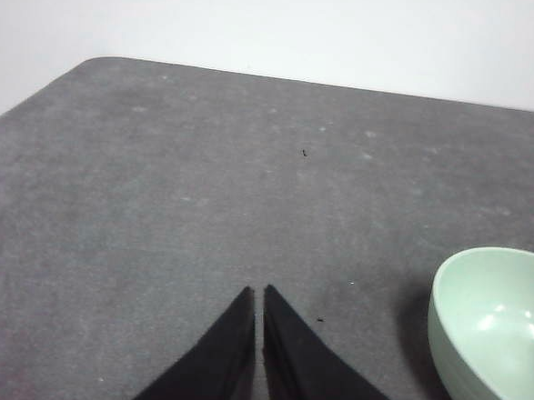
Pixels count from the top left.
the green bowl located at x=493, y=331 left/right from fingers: 0.15m to the right
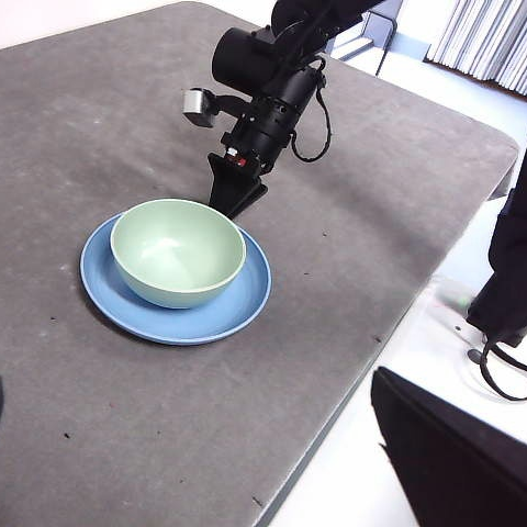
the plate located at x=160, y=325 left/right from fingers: 0.03m to the left
